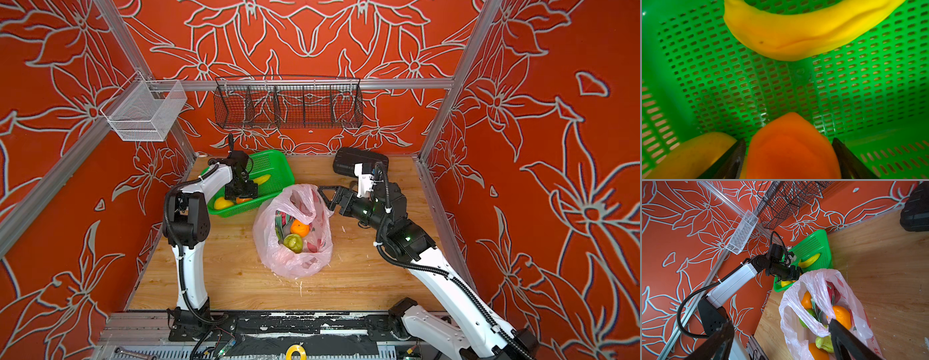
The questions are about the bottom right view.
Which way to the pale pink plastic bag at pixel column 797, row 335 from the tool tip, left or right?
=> right
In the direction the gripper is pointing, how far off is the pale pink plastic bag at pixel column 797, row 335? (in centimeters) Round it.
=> 13
